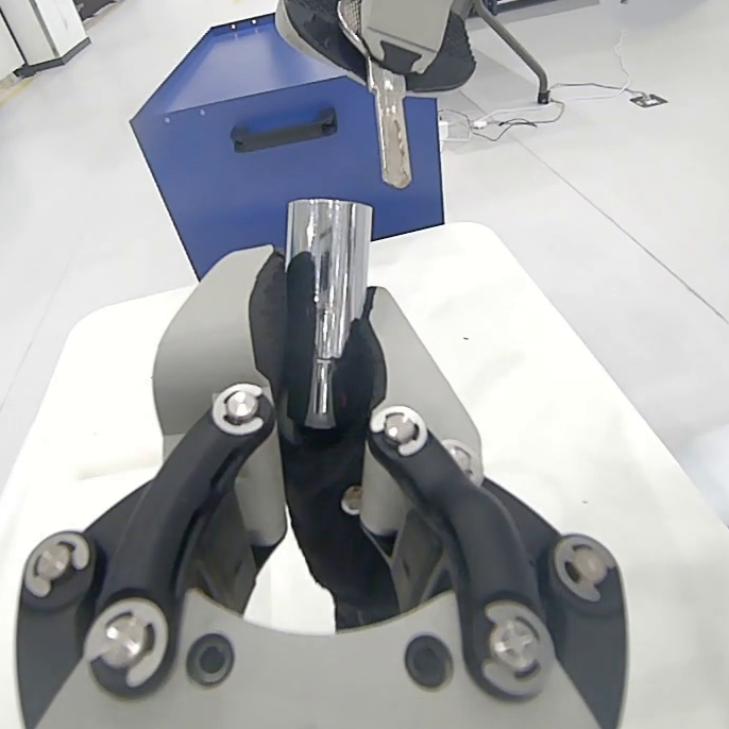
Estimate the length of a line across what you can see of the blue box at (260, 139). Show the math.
Physical size: about 39.9 cm
Edge pixels: (149, 163), (435, 104)
Size in pixels = sqrt((435 - 149)^2 + (163 - 104)^2) = 292 px
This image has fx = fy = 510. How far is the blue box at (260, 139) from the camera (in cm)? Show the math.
Distance = focal length * physical size / size in pixels = 510 * 39.9 / 292 = 69.7 cm
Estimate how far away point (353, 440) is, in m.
0.105
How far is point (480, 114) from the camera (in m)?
2.514
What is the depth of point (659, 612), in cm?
31.7
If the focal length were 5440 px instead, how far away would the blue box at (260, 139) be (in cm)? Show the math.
Distance = focal length * physical size / size in pixels = 5440 * 39.9 / 292 = 743.3 cm
